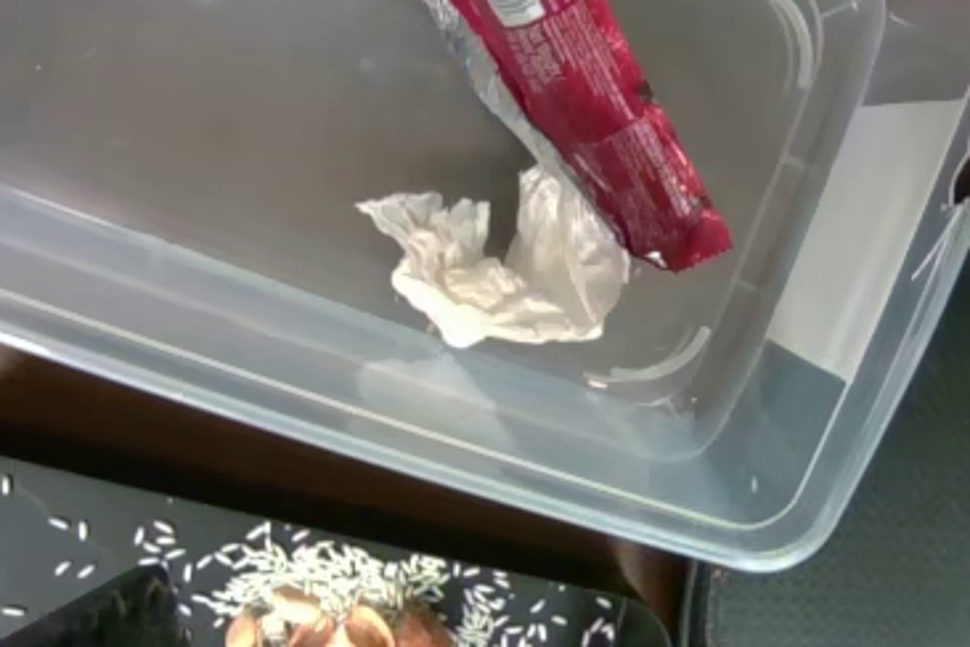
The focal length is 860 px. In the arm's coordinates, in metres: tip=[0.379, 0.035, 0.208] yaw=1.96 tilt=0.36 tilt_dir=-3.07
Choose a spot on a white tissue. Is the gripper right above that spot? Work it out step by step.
White tissue: at (534, 300)
Spot straight below the gripper: (538, 343)
Error right in the image ≈ -0.002 m
Error up in the image ≈ 0.014 m
Image right, in the arm's axes = (cos(yaw), sin(yaw)) = (cos(1.96), sin(1.96)) = (-0.379, 0.925)
Image up, in the arm's axes = (-sin(yaw), cos(yaw)) = (-0.925, -0.379)
Move = error right × image right + error up × image up = -0.002 × (-0.379, 0.925) + 0.014 × (-0.925, -0.379) = (-0.012, -0.007) m
Target = tip + move = (0.379, 0.035) + (-0.012, -0.007) = (0.367, 0.028) m
Length of the move = √((-0.012)² + (-0.007)²) = 0.014 m
Lined up (within 0.02 m)? 0.014 < 0.02, so yes
